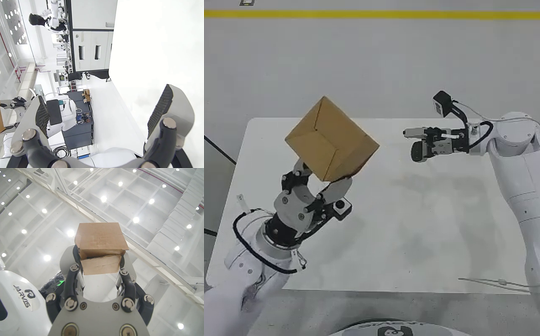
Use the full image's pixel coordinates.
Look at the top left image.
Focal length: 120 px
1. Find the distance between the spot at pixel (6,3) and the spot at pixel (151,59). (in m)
approx. 6.89 m
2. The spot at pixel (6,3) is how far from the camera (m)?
approx. 4.87 m
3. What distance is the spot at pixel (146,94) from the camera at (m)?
approx. 0.43 m
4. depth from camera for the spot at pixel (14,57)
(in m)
approx. 5.79 m
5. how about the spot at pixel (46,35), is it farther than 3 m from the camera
yes
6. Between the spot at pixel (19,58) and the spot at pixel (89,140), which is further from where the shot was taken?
the spot at pixel (19,58)
